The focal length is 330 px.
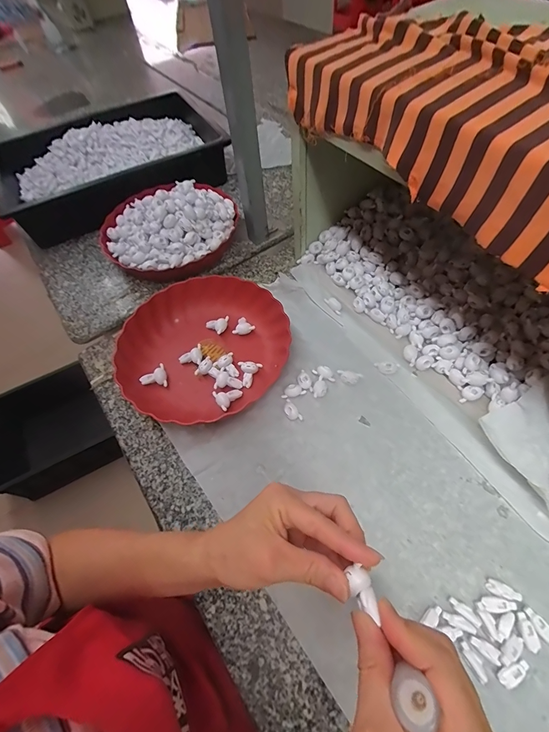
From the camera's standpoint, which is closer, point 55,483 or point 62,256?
point 62,256

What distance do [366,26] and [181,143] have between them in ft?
1.764

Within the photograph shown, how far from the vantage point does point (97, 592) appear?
0.921 feet

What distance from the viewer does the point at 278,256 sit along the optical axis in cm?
62.2

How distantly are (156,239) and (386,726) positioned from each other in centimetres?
60.8

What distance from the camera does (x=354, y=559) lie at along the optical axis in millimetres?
217

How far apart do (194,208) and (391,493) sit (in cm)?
53.6

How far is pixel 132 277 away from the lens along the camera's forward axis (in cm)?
61.2

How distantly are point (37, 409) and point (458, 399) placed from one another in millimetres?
1500

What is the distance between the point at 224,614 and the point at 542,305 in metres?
0.552

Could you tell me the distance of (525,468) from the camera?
13.66 inches

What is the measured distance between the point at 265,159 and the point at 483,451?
78.0 cm

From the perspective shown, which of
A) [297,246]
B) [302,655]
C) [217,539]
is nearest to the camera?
[217,539]

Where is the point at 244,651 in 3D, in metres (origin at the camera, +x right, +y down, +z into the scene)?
(-0.029, 0.278, 0.323)

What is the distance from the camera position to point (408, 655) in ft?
0.594

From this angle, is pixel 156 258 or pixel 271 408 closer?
pixel 271 408

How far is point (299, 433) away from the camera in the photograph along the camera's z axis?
432mm

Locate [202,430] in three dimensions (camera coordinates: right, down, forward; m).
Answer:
(-0.096, 0.086, 0.439)

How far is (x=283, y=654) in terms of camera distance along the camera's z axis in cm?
32.0

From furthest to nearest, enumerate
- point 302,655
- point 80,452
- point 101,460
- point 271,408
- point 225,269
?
point 101,460, point 80,452, point 225,269, point 271,408, point 302,655

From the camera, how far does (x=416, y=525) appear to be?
0.367m

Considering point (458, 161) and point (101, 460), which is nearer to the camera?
point (458, 161)

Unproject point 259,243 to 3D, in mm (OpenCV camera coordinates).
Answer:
(-28, -232, 628)
